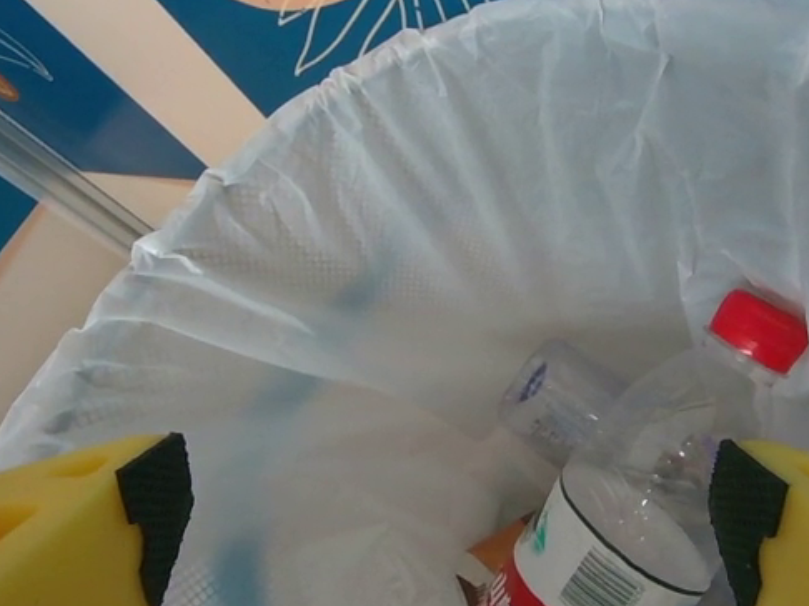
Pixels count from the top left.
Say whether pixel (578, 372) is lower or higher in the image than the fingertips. Higher.
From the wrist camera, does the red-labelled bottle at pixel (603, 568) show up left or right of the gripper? right
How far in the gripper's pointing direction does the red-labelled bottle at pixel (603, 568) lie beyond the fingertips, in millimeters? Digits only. 86
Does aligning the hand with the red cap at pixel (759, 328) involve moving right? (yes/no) Yes.
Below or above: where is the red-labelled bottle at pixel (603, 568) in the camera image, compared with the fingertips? Below.
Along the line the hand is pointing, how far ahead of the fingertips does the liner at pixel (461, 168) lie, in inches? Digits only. 6.6
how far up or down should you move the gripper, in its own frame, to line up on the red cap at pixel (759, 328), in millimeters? 61 down
